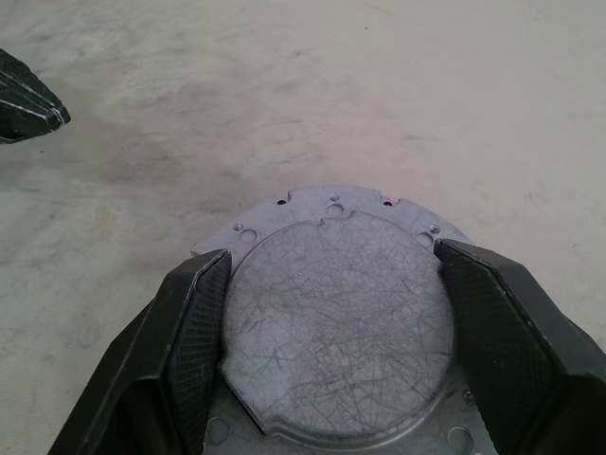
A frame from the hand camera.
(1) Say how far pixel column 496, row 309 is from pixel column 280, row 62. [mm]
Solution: 190 millimetres
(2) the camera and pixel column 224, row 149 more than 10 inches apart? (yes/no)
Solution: No
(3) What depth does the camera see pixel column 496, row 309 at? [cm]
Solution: 6.9 centimetres
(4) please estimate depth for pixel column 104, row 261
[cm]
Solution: 13.6 centimetres
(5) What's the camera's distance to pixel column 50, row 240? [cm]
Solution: 14.3 centimetres
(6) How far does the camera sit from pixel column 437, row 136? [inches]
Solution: 6.6 inches
